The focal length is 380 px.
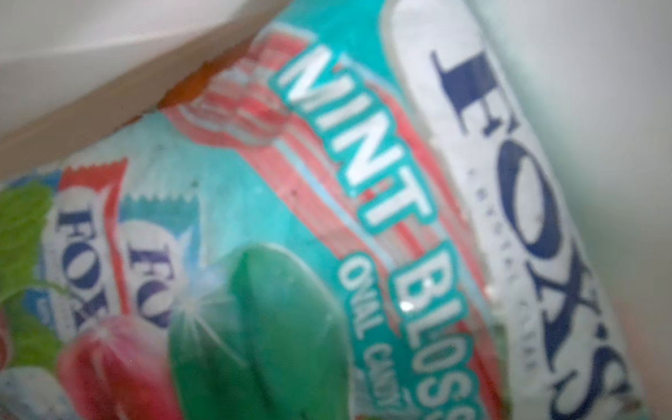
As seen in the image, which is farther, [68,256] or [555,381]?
[555,381]

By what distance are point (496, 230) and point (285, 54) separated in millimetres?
47

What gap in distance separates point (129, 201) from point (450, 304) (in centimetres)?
6.1

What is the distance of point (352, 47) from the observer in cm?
6.9

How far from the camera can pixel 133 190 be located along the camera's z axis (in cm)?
6.5

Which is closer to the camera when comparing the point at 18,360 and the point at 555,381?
the point at 18,360

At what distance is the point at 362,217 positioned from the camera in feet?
0.225

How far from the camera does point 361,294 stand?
0.070 m

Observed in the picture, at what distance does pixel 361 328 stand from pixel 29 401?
0.214 feet

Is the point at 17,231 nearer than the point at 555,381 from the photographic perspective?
Yes

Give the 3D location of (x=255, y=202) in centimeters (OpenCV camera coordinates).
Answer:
(-1.4, -0.1, 6.6)

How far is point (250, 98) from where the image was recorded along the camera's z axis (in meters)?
0.069

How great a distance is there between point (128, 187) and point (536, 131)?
76 millimetres

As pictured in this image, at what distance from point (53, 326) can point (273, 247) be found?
4.4 centimetres

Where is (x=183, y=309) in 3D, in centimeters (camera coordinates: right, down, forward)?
(-2.8, 1.7, 6.4)

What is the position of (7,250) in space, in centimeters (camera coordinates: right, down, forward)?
(-6.1, 0.6, 5.9)

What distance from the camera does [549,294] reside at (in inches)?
3.10

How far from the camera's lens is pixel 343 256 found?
2.69 inches

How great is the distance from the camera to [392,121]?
0.225ft

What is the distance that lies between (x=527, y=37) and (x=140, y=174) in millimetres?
70

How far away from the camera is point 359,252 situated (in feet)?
0.226
